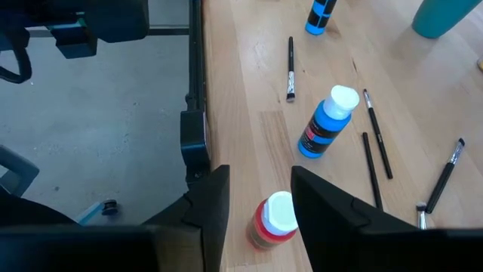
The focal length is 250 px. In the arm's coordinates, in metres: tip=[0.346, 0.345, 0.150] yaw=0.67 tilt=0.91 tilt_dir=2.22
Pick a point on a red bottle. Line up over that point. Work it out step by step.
Red bottle: at (272, 221)
Where the gripper would land: (248, 230)
Offset right in the picture ≈ 0.012 m
Offset up in the picture ≈ -0.006 m (measured in the arm's xy plane; from this camera angle, the point appears above the landing spot)
Picture right, in the arm's axes = (cos(yaw), sin(yaw)) = (cos(0.67), sin(0.67)) = (0.784, 0.621)
Picture up, in the arm's axes = (-sin(yaw), cos(yaw)) = (-0.621, 0.784)
Move = offset right · picture right + offset up · picture up = 0.012 · (0.784, 0.621) + (-0.006) · (-0.621, 0.784) = (0.013, 0.003) m
New position = tip + move = (0.346, 0.345) + (0.013, 0.003) = (0.359, 0.348) m
Distance to move = √(0.013² + 0.003²) = 0.013 m
Lined up already (within 0.02 m)? 0.013 < 0.02, so yes
